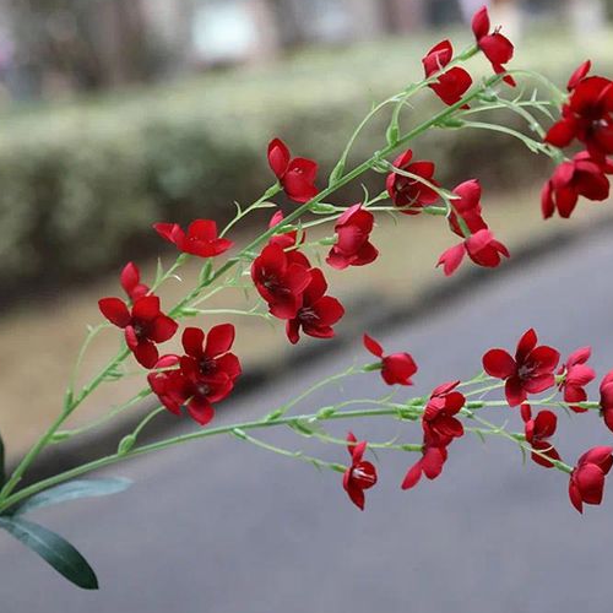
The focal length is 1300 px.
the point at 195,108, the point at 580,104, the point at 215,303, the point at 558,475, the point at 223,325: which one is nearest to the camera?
the point at 580,104

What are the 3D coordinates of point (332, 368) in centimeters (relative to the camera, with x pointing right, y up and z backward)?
(11, -25, -524)

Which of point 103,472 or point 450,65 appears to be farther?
point 103,472

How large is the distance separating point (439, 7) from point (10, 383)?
17.4 meters

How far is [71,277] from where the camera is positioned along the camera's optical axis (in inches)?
238

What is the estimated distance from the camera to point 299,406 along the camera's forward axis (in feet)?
14.6

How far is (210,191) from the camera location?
21.2 ft

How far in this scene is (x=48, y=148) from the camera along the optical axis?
19.2 feet

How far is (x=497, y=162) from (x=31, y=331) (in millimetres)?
3383

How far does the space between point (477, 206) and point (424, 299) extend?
5259 millimetres

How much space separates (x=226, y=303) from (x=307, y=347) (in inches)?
15.2

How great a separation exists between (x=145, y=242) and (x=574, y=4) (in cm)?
701

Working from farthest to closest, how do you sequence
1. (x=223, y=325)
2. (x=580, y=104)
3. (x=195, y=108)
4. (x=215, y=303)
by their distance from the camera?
(x=195, y=108) > (x=215, y=303) > (x=223, y=325) > (x=580, y=104)

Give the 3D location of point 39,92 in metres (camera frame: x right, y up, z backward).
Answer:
(-3.32, 2.66, -16.16)

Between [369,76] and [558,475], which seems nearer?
[558,475]

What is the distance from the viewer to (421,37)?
518 inches

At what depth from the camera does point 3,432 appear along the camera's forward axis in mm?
4429

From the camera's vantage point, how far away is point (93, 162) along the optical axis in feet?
19.4

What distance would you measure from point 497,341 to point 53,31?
7.62m

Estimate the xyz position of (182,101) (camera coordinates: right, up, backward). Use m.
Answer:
(-0.68, 1.12, -7.05)

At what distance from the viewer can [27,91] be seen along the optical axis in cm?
1729

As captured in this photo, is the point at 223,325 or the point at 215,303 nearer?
the point at 223,325

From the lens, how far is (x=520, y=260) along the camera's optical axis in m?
6.62
